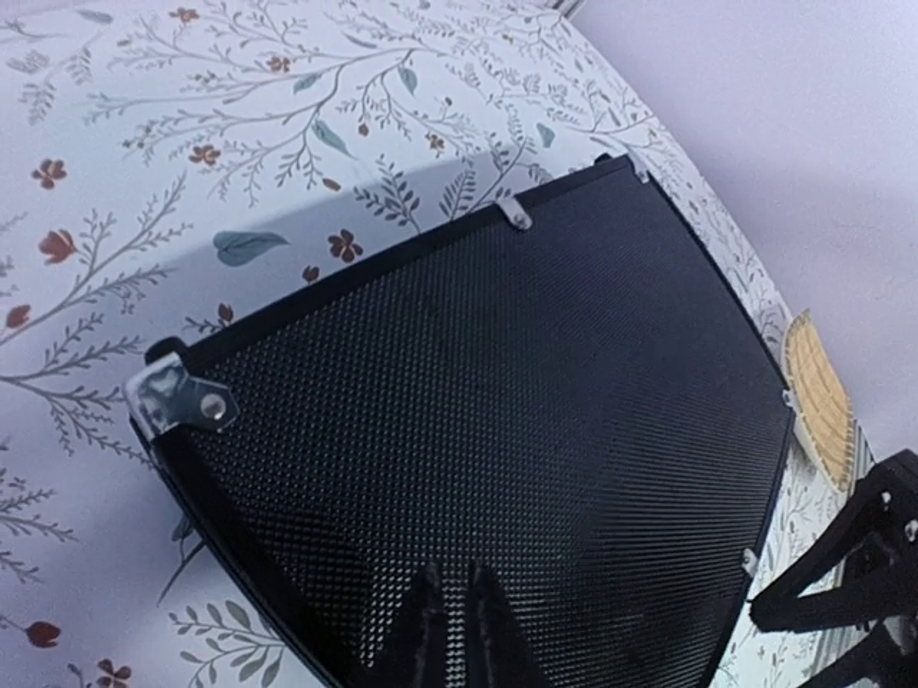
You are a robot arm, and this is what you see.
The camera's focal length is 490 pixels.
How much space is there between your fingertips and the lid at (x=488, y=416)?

~6 centimeters.

